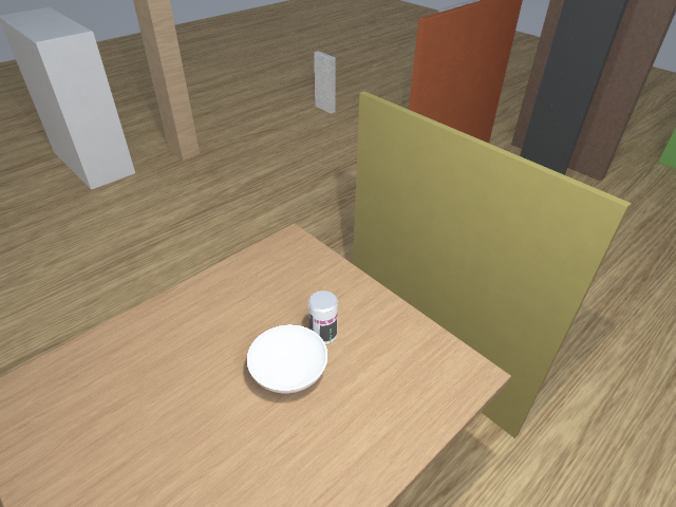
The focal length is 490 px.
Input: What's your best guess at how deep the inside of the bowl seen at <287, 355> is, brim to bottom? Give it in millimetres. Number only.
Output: 54
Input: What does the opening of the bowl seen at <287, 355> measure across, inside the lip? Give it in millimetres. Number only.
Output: 167
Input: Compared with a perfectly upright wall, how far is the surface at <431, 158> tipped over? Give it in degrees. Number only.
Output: 0
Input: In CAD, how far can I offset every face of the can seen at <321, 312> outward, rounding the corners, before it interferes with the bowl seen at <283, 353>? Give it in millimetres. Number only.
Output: 11
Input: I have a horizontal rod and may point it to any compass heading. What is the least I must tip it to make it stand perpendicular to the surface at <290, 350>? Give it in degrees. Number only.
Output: 54
